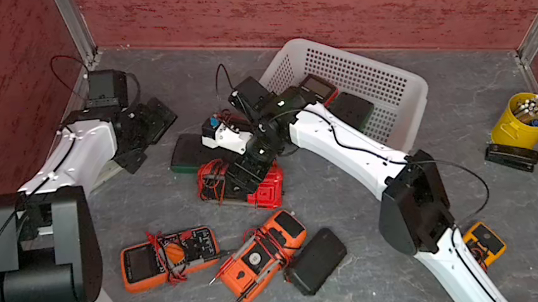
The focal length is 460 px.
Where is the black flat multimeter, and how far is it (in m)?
(319, 257), 0.856 m
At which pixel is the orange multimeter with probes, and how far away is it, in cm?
(262, 252), 84.6 cm
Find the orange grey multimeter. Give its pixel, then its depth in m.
(154, 263), 0.829 m
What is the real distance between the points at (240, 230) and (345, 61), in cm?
45.7
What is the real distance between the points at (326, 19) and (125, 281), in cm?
76.1
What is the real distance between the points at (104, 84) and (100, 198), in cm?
33.8
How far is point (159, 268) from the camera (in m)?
0.822
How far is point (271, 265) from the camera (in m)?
0.831
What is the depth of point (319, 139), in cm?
67.5
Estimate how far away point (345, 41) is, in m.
1.256
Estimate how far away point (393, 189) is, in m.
0.597
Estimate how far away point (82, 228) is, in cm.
47.5
